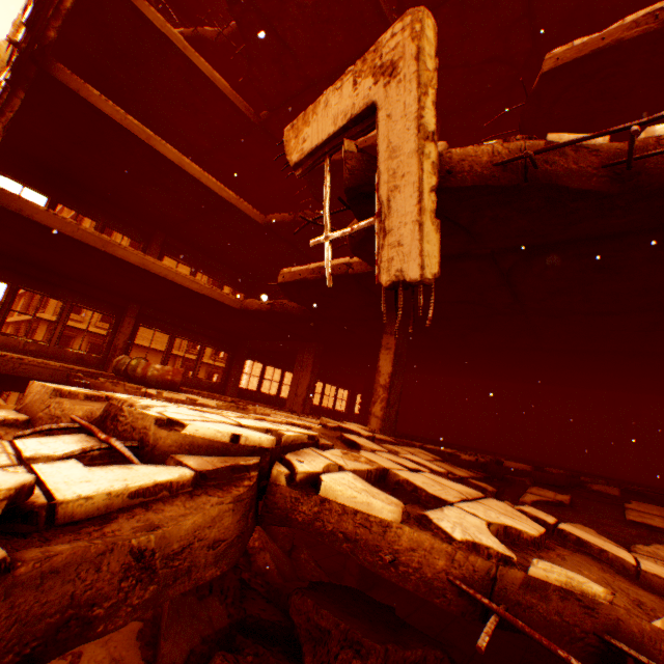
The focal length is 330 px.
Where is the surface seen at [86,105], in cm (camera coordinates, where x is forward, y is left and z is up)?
(746, 552, 510)

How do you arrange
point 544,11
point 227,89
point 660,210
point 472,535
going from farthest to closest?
point 227,89
point 544,11
point 660,210
point 472,535

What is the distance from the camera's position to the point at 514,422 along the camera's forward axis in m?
12.3

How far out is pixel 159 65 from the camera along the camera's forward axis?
952 cm

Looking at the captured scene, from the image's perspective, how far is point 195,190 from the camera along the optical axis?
32.3 feet

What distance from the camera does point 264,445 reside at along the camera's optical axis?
203 cm

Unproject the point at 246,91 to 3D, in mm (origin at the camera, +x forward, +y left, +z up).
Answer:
(13188, 3400, 9540)

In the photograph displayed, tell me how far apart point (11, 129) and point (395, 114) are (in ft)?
38.6

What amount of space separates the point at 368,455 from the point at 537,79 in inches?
246

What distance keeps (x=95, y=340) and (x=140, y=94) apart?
2045cm

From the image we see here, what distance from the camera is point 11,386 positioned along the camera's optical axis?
9883 mm

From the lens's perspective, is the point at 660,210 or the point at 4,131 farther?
the point at 4,131

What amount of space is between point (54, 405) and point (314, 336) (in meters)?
9.57

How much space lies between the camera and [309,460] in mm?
2389

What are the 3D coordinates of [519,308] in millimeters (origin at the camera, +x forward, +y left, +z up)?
(6293, -3550, 442)

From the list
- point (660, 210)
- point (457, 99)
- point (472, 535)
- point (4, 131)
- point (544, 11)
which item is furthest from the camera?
point (457, 99)

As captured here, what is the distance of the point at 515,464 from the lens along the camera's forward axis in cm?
579

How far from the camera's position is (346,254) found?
1195 cm

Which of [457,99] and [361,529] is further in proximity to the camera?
[457,99]

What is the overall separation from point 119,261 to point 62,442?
7.60 m

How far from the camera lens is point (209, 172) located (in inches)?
542

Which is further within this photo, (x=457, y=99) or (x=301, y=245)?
(x=301, y=245)

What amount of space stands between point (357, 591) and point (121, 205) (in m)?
13.3
